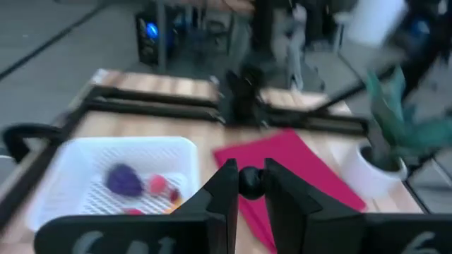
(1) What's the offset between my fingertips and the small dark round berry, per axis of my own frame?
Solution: Right by 0.0 inches; down by 0.0 inches; back by 0.4 inches
